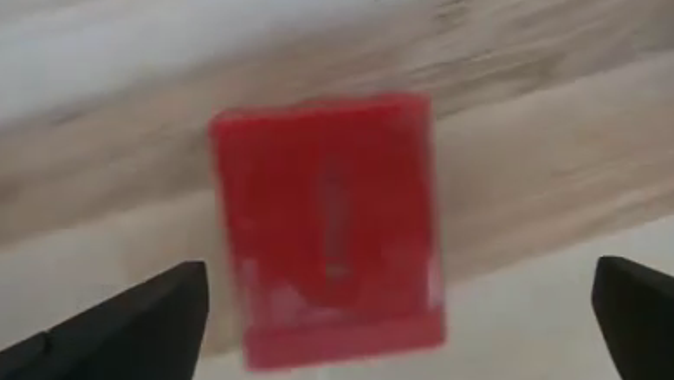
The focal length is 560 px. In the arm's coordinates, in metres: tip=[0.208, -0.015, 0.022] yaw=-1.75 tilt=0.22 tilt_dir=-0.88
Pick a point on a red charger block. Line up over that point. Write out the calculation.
Red charger block: at (324, 163)
Where the gripper would land: (390, 255)
Offset right in the picture ≈ -0.014 m
Offset up in the picture ≈ 0.022 m
Picture right, in the arm's axes = (cos(yaw), sin(yaw)) = (cos(-1.75), sin(-1.75)) = (-0.178, -0.984)
Picture up, in the arm's axes = (-sin(yaw), cos(yaw)) = (0.984, -0.178)
Move = offset right · picture right + offset up · picture up = -0.014 · (-0.178, -0.984) + 0.022 · (0.984, -0.178) = (0.024, 0.010) m
New position = tip + move = (0.208, -0.015) + (0.024, 0.010) = (0.232, -0.005) m
Distance to move = √(0.024² + 0.010²) = 0.026 m
Lined up before moving (within 0.02 m)? 0.026 ≥ 0.02, so no
